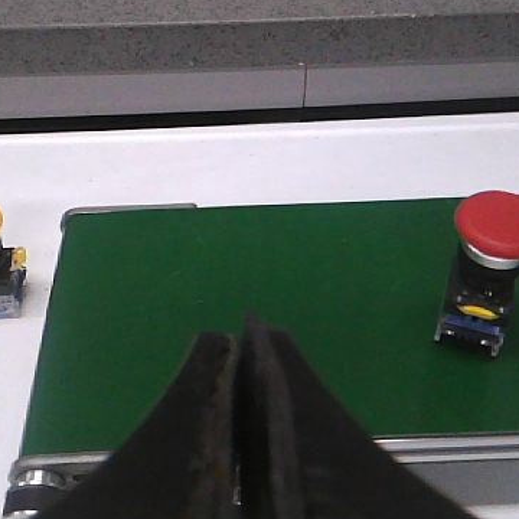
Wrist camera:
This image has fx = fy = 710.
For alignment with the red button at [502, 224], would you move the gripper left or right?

right

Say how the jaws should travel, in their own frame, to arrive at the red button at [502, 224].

right by 11.8 cm, down by 4.0 cm, forward by 19.1 cm

